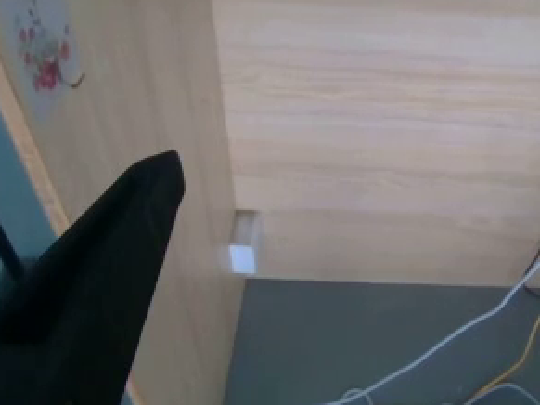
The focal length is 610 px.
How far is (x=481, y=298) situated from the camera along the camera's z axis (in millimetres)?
1232

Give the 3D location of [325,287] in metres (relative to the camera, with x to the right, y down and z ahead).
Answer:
(0.116, 0.177, 1.278)

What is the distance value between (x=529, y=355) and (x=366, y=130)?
1.829ft

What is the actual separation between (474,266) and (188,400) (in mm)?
632

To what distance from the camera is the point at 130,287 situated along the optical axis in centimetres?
10.5

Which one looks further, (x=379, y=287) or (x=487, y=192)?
(x=379, y=287)

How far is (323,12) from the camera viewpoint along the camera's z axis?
2.781ft

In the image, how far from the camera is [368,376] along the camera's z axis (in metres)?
1.157

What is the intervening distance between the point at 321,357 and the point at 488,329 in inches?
13.05

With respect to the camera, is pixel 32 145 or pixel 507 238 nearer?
pixel 32 145

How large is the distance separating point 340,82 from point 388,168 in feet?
0.633

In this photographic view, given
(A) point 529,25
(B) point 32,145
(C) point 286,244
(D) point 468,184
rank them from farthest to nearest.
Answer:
(C) point 286,244 → (D) point 468,184 → (A) point 529,25 → (B) point 32,145

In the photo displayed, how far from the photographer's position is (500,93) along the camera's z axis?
0.914 metres

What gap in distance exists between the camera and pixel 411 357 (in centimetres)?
117.1

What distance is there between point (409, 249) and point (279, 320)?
0.939 ft

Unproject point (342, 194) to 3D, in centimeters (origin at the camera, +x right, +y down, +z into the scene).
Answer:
(12.8, -0.9, 109.5)

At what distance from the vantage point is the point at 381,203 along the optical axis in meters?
1.108

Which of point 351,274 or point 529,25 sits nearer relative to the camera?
point 529,25

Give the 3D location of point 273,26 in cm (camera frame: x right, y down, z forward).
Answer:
(0.8, -23.5, 87.2)

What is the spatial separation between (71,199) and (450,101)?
2.229 ft

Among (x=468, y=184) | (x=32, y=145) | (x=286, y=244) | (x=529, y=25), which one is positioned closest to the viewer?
(x=32, y=145)

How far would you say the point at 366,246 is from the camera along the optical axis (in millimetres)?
1196

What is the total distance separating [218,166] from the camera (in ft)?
3.161
